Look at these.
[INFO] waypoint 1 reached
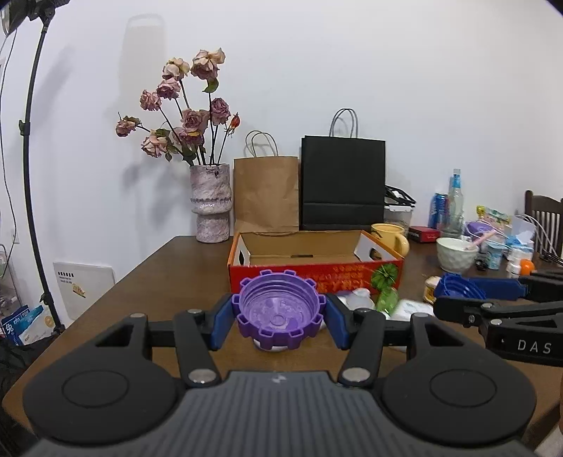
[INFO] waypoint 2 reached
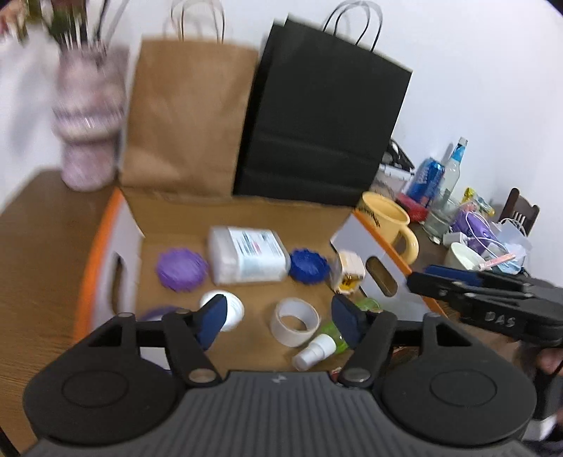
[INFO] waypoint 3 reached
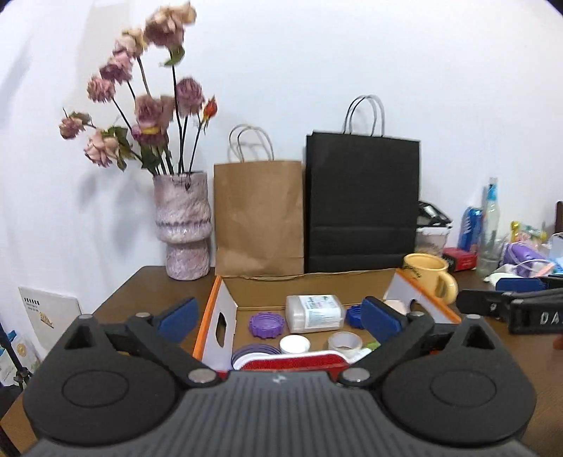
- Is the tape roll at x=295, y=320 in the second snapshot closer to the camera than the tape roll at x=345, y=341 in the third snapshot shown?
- Yep
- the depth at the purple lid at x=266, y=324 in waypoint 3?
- About 378 millimetres
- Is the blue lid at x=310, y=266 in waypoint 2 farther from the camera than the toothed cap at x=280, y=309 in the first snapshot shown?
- Yep
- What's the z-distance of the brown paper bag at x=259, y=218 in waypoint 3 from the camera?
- About 583 millimetres
